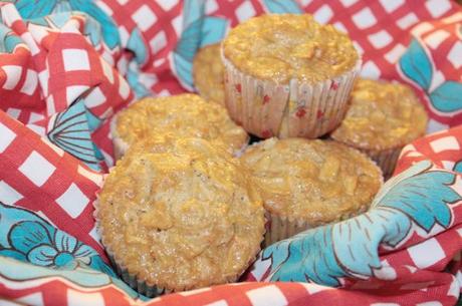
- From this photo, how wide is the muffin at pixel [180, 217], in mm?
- 70mm
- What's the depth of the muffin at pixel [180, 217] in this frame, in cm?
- 39.3cm
